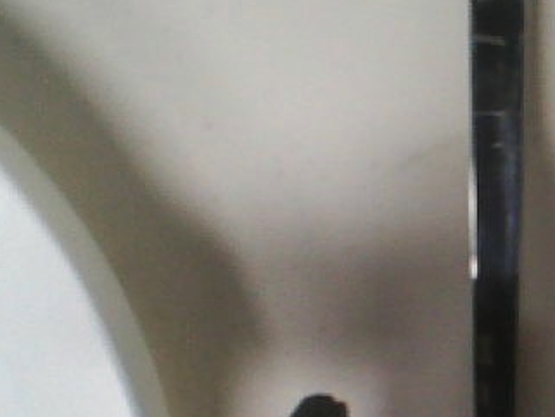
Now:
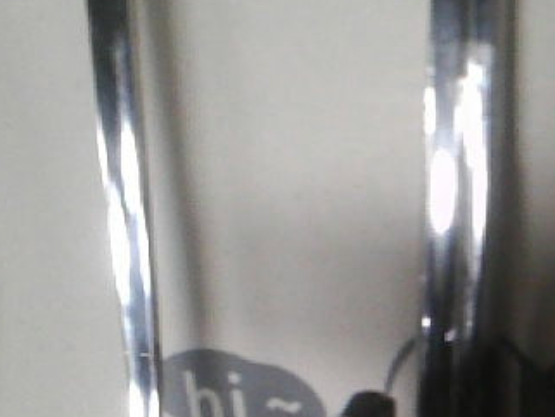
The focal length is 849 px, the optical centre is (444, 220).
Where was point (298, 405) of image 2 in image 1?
out of view
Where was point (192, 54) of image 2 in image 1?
[544, 268]
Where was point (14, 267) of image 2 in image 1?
out of view
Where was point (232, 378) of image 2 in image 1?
out of view
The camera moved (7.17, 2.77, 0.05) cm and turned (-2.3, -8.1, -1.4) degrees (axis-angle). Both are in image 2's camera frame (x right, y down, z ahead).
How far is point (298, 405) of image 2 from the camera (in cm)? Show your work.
In image 1: out of view, so can't triangulate
Estimated depth ≈ 13.9 cm
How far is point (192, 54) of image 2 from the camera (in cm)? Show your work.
In image 1: (544, 268)
Lens distortion: small
With the camera's turn undone = (544, 268) rotated by (2.3, 8.1, 1.4) degrees = (668, 239)
Shift in x = 668 - 192 = 476 px
Pixels from centre = 668 - 444 = 224 px
Depth = (focal length * move right - pixels from centre * move ahead) / shift = (849 * 7.17 - 224 * 0.05) / 476 = (6087.33 - 11.2) / 476 = 6076.13 / 476 = 12.8 cm
